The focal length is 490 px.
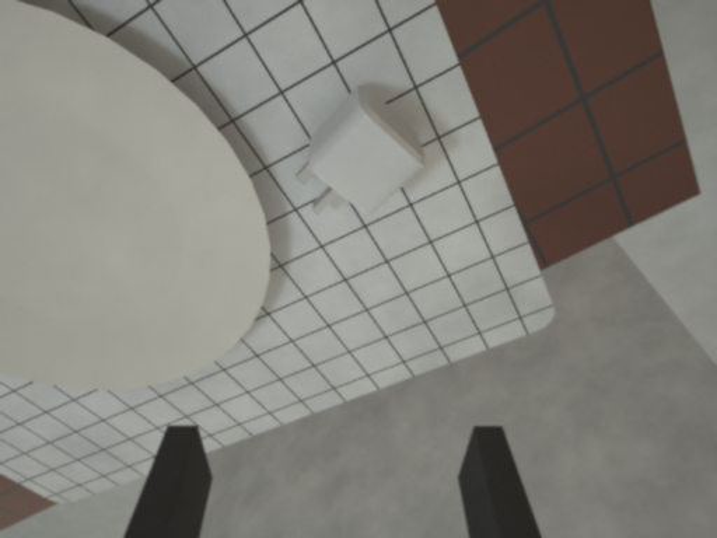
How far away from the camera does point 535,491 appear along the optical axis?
21.23 inches

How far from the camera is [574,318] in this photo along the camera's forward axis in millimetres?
659

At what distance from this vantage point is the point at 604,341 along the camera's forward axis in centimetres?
61.3

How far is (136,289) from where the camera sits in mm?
305

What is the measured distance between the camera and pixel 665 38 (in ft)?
2.73

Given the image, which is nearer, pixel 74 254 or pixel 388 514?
pixel 74 254

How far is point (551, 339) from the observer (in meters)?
0.66

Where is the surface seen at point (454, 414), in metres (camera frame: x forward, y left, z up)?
(0.667, -0.130, -0.196)

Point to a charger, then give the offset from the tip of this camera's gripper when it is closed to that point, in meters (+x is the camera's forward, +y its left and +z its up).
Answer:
[362,153], offset (0.111, -0.006, 0.092)

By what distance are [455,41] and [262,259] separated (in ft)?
0.49

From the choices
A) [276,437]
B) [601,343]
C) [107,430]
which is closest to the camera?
[107,430]

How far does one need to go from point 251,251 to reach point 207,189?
0.04 meters

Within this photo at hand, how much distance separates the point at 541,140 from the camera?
0.26m

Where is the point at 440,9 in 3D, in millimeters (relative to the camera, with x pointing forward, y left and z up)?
(221, -37, 116)

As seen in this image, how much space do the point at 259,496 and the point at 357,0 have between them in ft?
2.44

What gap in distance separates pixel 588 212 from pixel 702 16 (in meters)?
0.78

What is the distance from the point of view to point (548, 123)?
0.26 m

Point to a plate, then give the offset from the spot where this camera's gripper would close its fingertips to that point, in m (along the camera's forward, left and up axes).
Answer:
[115, 216], offset (0.165, 0.130, 0.070)

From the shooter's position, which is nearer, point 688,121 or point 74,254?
point 74,254
